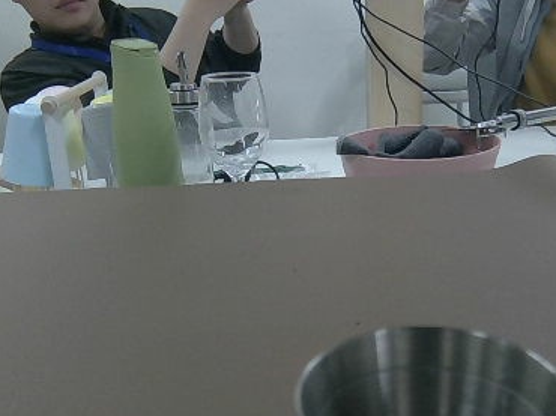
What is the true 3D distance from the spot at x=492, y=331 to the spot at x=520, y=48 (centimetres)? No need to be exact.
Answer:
Around 131 centimetres, point to point.
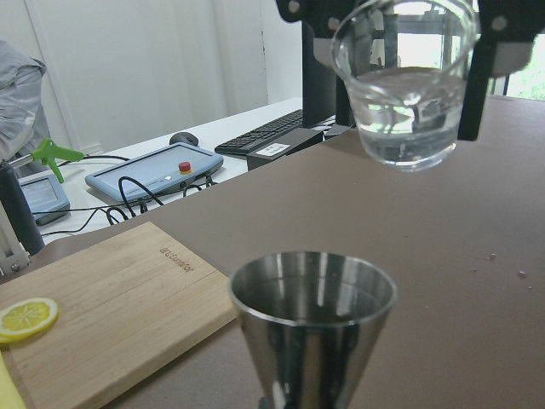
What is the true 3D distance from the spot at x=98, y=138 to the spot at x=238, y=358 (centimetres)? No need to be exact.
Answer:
Around 240 centimetres, point to point.
